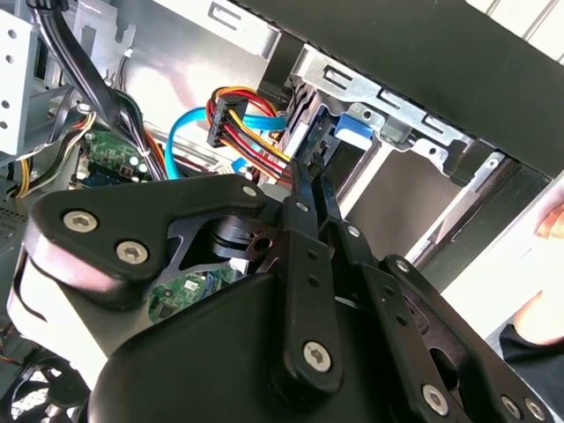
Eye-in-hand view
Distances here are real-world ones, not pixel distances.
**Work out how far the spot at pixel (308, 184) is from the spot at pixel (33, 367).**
I get 14.5 inches.

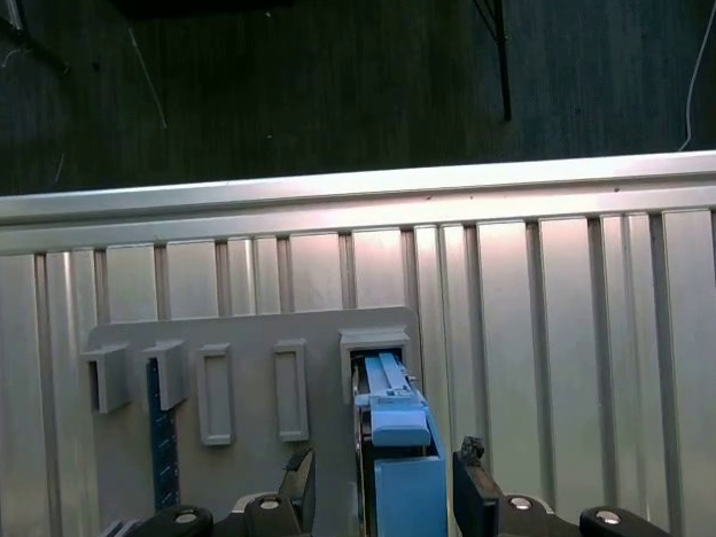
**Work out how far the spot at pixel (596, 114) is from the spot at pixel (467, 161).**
I get 13.5 inches.

